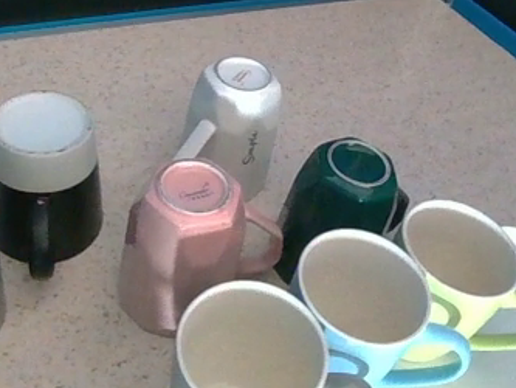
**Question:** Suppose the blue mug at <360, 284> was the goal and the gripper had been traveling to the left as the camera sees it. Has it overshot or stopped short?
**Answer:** Overshot.

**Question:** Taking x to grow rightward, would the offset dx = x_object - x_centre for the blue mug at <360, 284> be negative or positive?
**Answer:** Positive.

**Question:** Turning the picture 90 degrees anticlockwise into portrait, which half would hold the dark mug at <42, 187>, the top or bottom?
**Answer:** Bottom.

